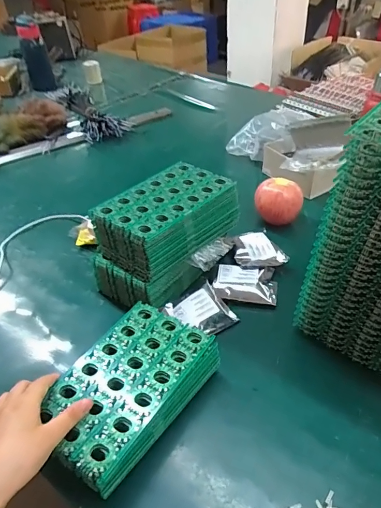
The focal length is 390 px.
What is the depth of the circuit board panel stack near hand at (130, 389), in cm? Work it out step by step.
Endpoints: (184, 323), (63, 465)
True span ≈ 22.0 cm
Apparent span = √((184 - 63)² + (465 - 323)²) = 187 px
Distance from the camera = focal length · true span / apparent span = 390 · 22.0 / 187 = 45.9 cm
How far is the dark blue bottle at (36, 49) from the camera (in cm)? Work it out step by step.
Endpoints: (24, 14), (46, 92)
True span ≈ 27.8 cm
Apparent span = √((46 - 24)² + (92 - 14)²) = 81 px
Distance from the camera = focal length · true span / apparent span = 390 · 27.8 / 81 = 133.9 cm
